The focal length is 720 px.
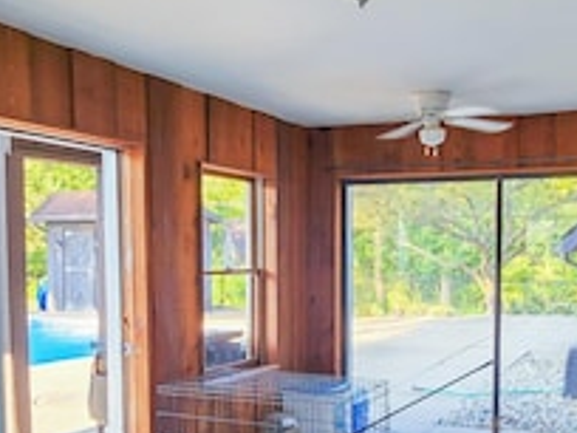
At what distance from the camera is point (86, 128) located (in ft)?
12.3

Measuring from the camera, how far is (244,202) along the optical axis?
5.21 m

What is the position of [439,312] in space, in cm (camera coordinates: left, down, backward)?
(-120, 76, -550)

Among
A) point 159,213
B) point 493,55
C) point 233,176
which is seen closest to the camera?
point 493,55

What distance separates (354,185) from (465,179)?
0.88m

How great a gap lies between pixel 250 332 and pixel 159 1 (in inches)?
107

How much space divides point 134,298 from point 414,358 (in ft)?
8.40

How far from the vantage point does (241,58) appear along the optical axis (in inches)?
145

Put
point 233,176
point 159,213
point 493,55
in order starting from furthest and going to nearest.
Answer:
point 233,176, point 159,213, point 493,55

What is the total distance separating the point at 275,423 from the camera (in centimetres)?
466

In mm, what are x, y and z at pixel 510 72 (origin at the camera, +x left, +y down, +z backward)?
(-1186, -746, -3796)

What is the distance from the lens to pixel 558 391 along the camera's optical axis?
513 cm

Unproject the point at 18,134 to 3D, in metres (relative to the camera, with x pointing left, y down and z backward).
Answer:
(1.25, -0.36, -3.69)

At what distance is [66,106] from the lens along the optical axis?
3.65m

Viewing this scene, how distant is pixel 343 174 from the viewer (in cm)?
554

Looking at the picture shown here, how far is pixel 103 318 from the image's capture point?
4.15m

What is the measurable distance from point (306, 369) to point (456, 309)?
1.24 metres

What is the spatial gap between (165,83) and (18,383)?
2.39m

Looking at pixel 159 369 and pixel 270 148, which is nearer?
pixel 159 369

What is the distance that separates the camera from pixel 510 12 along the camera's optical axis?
9.50 feet

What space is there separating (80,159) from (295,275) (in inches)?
67.5

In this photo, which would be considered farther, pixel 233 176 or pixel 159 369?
pixel 233 176

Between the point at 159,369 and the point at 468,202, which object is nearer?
the point at 159,369
